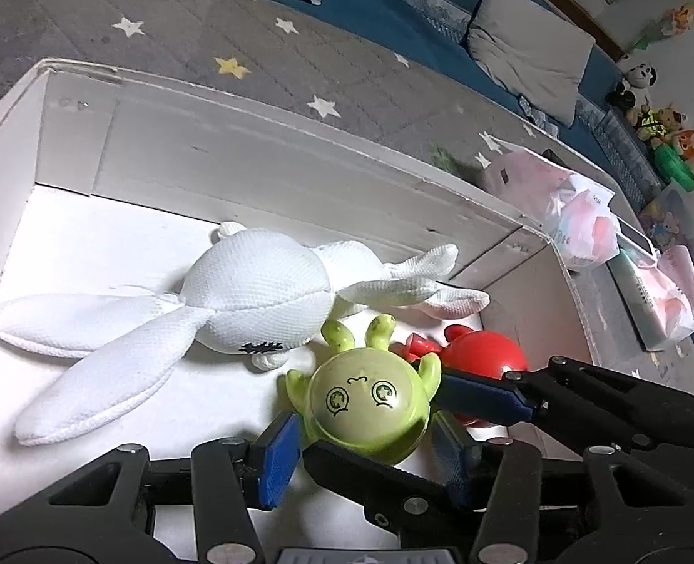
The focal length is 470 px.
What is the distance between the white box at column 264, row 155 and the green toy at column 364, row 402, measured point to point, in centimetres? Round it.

approximately 11 centimetres

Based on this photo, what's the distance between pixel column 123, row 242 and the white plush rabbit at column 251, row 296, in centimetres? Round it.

approximately 8 centimetres

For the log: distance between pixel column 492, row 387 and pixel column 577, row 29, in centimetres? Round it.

approximately 211 centimetres

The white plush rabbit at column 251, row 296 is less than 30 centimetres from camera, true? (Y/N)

Y

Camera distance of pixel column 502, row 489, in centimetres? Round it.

approximately 8 centimetres

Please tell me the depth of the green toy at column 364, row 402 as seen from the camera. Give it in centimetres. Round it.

approximately 14 centimetres

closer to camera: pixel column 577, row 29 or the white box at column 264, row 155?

the white box at column 264, row 155

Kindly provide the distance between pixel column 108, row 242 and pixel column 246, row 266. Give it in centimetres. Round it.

approximately 7 centimetres

